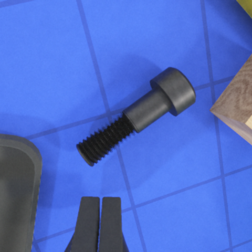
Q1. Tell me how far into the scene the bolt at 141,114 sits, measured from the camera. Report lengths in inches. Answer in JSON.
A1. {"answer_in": 3.1}

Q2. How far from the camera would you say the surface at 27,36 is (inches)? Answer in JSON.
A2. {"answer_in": 3.0}

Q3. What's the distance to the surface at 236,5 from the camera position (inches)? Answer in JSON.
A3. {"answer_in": 3.5}

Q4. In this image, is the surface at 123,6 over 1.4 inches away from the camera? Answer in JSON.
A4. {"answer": true}

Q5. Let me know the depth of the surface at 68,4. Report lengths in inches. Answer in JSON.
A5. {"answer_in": 3.0}

